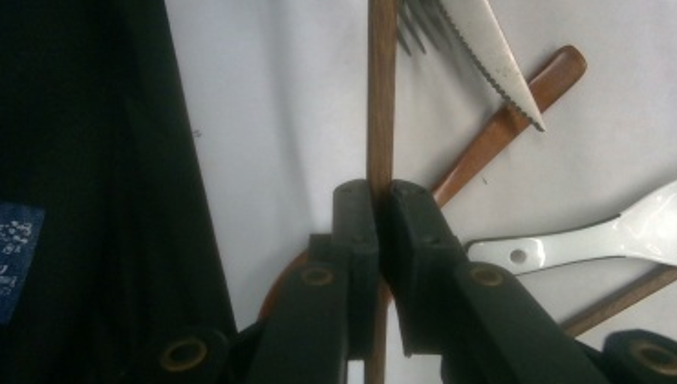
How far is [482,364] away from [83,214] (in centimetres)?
17.9

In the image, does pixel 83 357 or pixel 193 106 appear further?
pixel 83 357

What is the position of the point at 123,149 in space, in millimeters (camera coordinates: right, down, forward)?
(-100, -20, 186)

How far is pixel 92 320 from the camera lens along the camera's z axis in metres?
0.19

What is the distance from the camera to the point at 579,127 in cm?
17.8

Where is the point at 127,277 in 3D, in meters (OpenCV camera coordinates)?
(-0.100, 0.040, 0.190)

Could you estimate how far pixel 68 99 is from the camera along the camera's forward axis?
17.1 centimetres

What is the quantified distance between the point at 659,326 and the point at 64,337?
27.1 centimetres

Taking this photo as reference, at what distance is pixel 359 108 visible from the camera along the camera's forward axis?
6.50 inches

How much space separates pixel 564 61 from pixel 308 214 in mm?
128

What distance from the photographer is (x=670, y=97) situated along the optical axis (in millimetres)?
183

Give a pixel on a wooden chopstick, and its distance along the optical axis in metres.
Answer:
(379, 75), 0.085 metres

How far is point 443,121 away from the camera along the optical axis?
17.0 centimetres

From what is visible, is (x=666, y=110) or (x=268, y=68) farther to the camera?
(x=666, y=110)

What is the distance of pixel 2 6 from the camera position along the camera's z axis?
6.32 inches

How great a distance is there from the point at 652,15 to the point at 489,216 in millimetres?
124

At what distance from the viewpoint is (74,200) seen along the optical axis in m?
0.17
